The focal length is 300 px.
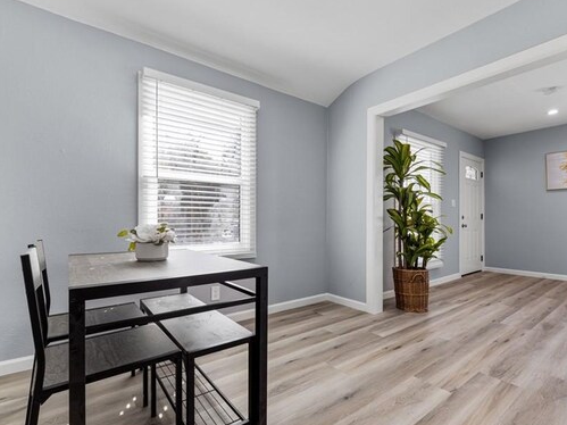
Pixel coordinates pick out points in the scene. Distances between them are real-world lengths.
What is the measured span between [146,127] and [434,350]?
2898 mm

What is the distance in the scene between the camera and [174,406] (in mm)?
1224

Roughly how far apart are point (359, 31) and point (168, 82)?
65.5 inches

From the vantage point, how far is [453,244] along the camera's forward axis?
496 cm

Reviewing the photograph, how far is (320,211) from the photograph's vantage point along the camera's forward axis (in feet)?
12.3

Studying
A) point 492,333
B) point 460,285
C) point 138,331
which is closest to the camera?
point 138,331

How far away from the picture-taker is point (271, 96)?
328cm

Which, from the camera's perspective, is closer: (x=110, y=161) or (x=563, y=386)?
(x=563, y=386)

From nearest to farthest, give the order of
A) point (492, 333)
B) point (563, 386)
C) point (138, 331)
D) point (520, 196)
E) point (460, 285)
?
point (138, 331) < point (563, 386) < point (492, 333) < point (460, 285) < point (520, 196)

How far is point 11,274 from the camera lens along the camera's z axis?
198 cm

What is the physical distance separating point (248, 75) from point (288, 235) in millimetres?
1718

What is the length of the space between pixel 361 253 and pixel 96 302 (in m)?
2.56

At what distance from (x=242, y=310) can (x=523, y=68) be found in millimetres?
3046

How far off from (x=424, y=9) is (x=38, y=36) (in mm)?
2778

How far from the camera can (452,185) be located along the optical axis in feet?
16.4

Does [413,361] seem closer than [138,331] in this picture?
No

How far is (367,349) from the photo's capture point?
91.4 inches

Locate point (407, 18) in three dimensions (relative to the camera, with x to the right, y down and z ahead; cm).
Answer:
(99, -154, 242)

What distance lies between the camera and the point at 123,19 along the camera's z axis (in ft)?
7.52

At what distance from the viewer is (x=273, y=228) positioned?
10.7 feet

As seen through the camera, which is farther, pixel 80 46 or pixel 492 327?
pixel 492 327

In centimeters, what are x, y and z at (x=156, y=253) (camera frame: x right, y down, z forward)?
(-69, 23, 162)

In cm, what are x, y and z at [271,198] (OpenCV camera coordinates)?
(-13, -15, 324)
